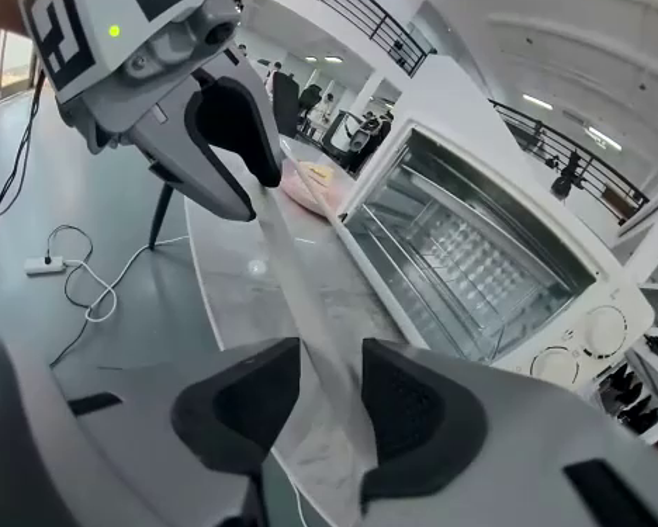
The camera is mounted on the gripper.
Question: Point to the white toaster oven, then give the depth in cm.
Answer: x=478, y=245, 39.9 centimeters

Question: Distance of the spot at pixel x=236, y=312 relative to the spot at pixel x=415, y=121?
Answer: 35.3 centimeters

